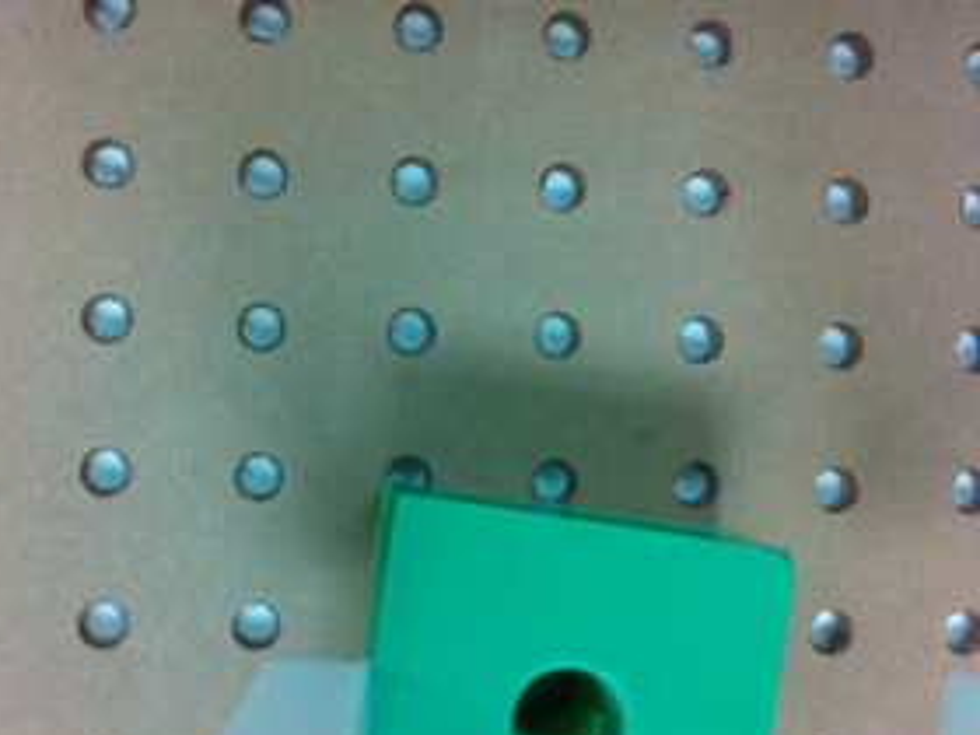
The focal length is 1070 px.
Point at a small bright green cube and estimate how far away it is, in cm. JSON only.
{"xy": [579, 663], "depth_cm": 15.6}
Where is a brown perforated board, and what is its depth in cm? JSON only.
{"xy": [22, 78], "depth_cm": 17.5}
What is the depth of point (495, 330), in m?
0.18
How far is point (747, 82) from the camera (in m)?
0.19
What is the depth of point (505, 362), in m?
0.18
